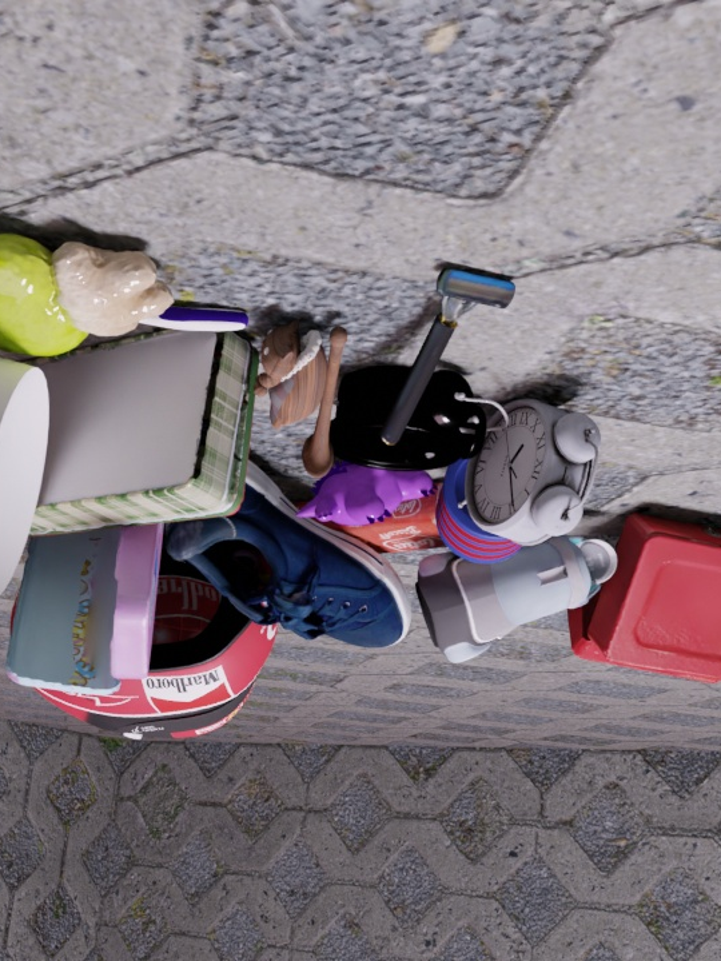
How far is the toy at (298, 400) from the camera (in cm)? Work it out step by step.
Opposite edges: (332, 327), (317, 478)
True size ≈ 9.1 cm
Size in pixels = √((332 − 317)² + (478 − 327)²) = 152 px
Focal length ≈ 1230 px
Depth = focal length × true size / size in pixels = 1230 × 9.1 / 152 = 73.6 cm
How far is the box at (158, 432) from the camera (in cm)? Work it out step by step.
Opposite edges: (49, 432), (251, 432)
True size ≈ 12.7 cm
Size in pixels = 251 − 49 = 202 px
Depth = focal length × true size / size in pixels = 1230 × 12.7 / 202 = 77.3 cm
